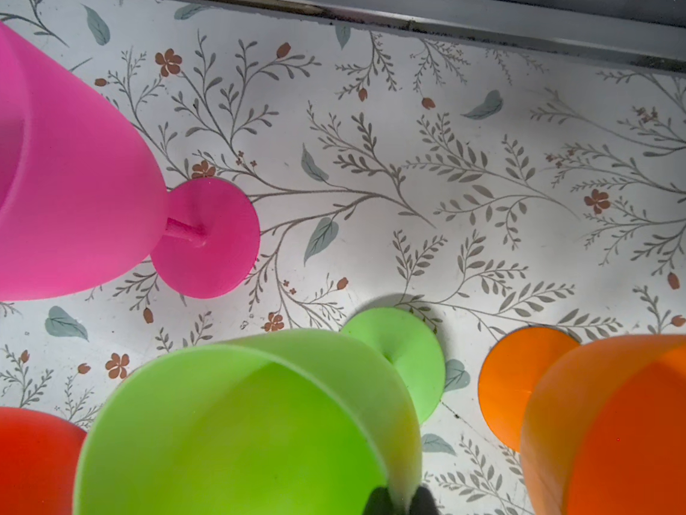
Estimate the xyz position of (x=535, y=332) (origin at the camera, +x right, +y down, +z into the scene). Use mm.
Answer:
(122, 45, 238)

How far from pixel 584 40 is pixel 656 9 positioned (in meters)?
0.051

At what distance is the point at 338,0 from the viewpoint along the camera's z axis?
0.296 meters

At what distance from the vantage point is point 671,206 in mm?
230

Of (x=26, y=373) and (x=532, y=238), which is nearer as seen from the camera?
(x=532, y=238)

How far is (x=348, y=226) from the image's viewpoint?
270 millimetres

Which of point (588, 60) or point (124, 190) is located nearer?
point (124, 190)

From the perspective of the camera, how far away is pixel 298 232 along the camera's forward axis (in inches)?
10.86

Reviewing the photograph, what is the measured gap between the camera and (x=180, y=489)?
0.403 feet

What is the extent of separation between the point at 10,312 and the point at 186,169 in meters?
0.151

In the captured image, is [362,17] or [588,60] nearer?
[588,60]

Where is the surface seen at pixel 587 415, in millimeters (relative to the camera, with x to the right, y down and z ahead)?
(59, 36, 88)

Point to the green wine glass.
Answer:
[233, 488]

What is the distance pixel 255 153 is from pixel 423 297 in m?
0.144

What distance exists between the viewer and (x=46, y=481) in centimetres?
15.8

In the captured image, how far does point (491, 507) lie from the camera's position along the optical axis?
0.235 meters

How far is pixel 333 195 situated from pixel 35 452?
0.186 meters

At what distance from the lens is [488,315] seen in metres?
0.247
